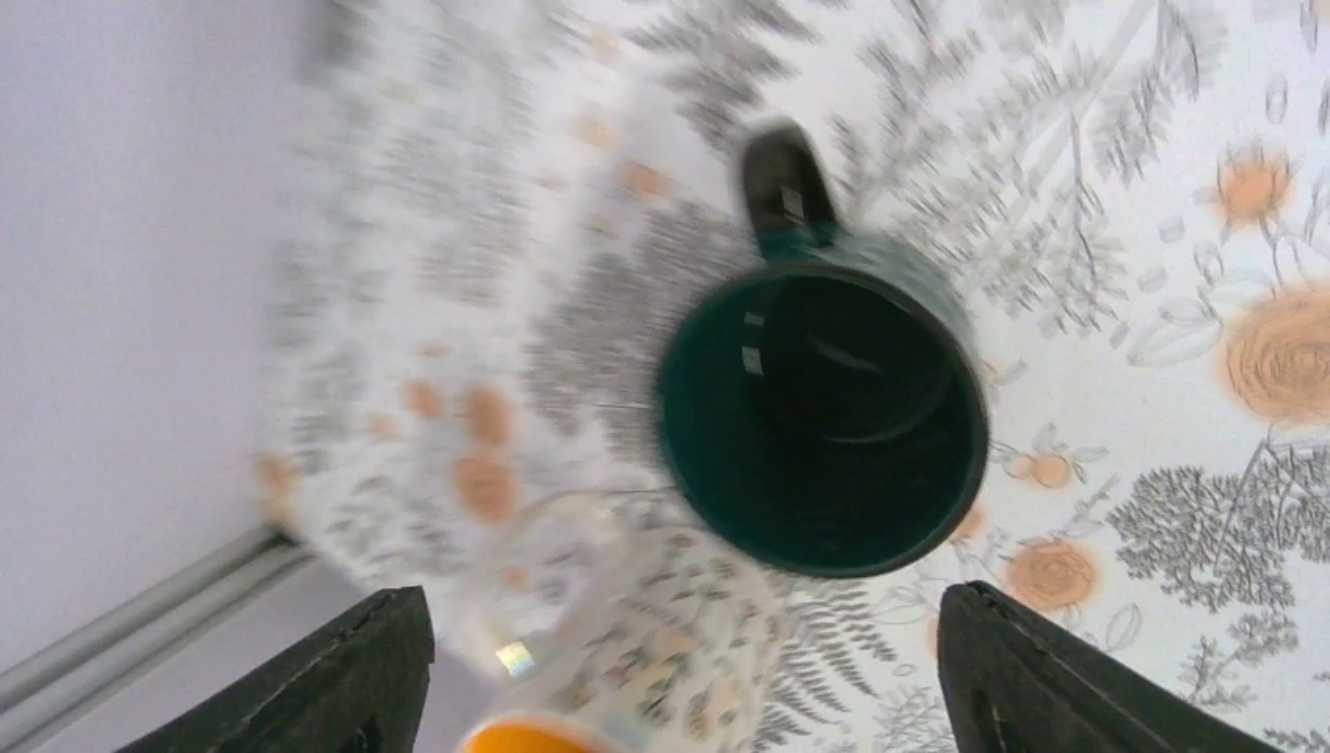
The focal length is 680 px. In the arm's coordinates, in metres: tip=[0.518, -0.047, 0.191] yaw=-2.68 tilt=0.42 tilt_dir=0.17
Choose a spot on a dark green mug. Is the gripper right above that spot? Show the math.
Dark green mug: pixel (824, 411)
Spot straight below the gripper: (867, 331)
Gap right in the image ≈ -0.014 m
Gap up in the image ≈ -0.033 m
Image right, in the arm's axes = (cos(yaw), sin(yaw)) = (cos(-2.68), sin(-2.68)) = (-0.895, -0.445)
Image up, in the arm's axes = (-sin(yaw), cos(yaw)) = (0.445, -0.895)
Move = gap right × image right + gap up × image up = -0.014 × (-0.895, -0.445) + (-0.033) × (0.445, -0.895) = (-0.002, 0.036) m
Target = tip + move = (0.518, -0.047) + (-0.002, 0.036) = (0.516, -0.011) m
Distance to move = √((-0.002)² + 0.036²) = 0.036 m
Lined up (within 0.02 m)? 0.036 ≥ 0.02, so no
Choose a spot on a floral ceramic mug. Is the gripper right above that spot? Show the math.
Floral ceramic mug: pixel (629, 667)
Spot straight below the gripper: (867, 331)
Gap right in the image ≈ -0.056 m
Gap up in the image ≈ -0.096 m
Image right, in the arm's axes = (cos(yaw), sin(yaw)) = (cos(-2.68), sin(-2.68)) = (-0.895, -0.445)
Image up, in the arm's axes = (-sin(yaw), cos(yaw)) = (0.445, -0.895)
Move = gap right × image right + gap up × image up = -0.056 × (-0.895, -0.445) + (-0.096) × (0.445, -0.895) = (0.007, 0.111) m
Target = tip + move = (0.518, -0.047) + (0.007, 0.111) = (0.525, 0.064) m
Distance to move = √(0.007² + 0.111²) = 0.111 m
Lined up (within 0.02 m)? 0.111 ≥ 0.02, so no
